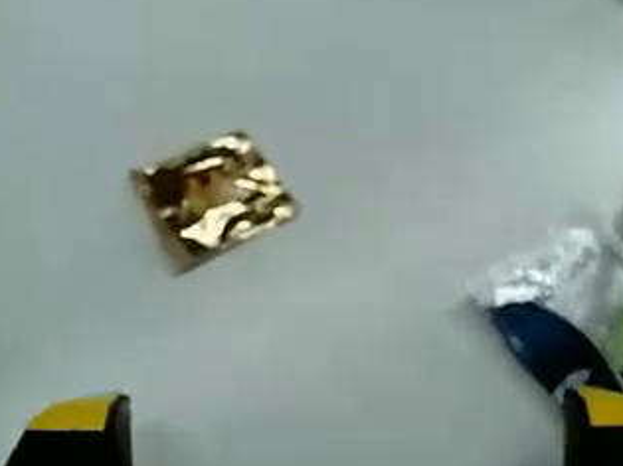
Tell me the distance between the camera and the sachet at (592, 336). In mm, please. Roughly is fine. About 159 millimeters.
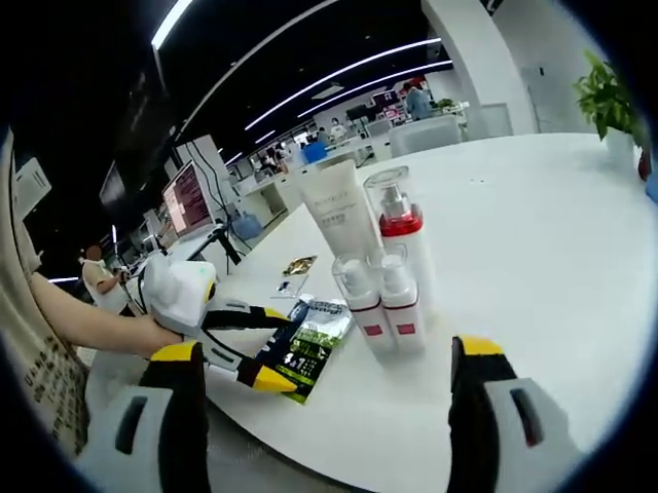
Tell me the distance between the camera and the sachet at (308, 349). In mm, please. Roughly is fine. About 252 millimeters.
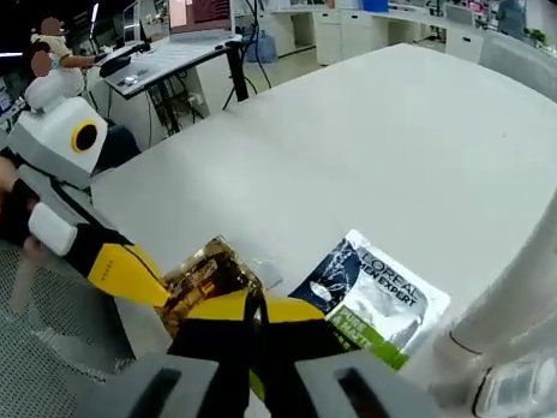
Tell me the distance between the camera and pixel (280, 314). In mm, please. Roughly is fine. About 90 millimeters.
